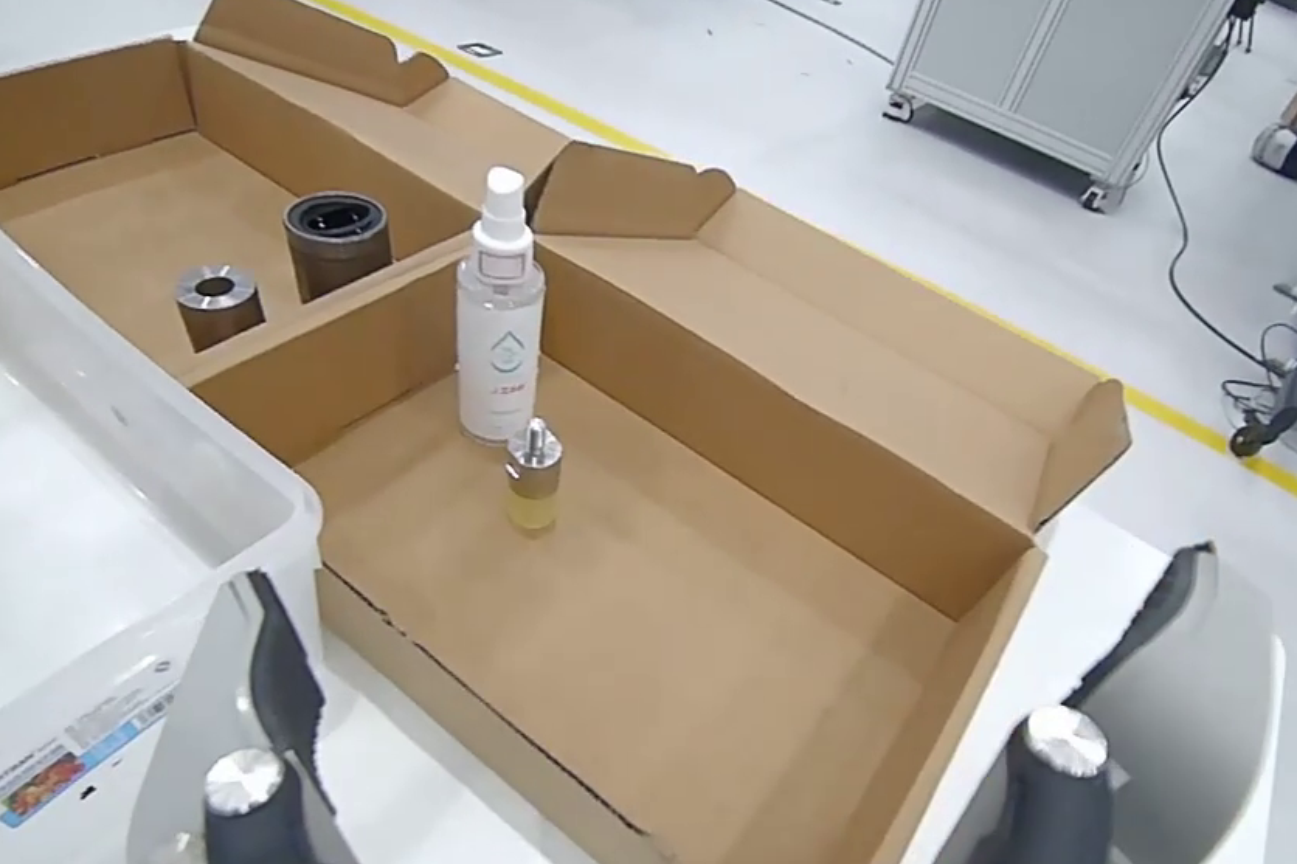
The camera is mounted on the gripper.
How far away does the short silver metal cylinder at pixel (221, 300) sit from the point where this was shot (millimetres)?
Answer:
364 millimetres
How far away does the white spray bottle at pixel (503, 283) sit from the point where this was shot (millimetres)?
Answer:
331 millimetres
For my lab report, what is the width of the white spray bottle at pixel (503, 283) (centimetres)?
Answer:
3.9 centimetres
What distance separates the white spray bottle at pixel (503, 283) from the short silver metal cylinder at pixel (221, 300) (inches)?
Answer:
6.0 inches
